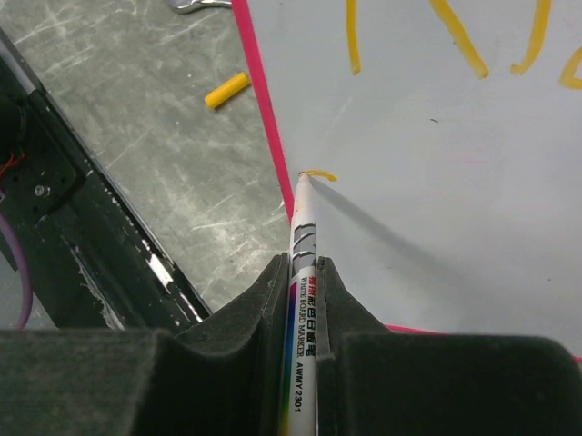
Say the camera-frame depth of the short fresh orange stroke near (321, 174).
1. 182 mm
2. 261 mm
1
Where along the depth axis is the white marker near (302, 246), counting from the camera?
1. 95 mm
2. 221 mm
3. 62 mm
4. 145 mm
4
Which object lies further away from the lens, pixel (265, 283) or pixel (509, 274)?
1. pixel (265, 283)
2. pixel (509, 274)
2
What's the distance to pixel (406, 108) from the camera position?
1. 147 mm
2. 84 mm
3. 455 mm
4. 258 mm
1
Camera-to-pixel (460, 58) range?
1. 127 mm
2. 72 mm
1
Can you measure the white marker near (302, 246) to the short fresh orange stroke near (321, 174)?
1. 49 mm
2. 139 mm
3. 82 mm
1
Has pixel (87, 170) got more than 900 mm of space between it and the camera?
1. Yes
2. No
2
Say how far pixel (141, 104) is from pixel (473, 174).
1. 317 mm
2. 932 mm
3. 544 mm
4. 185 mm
1
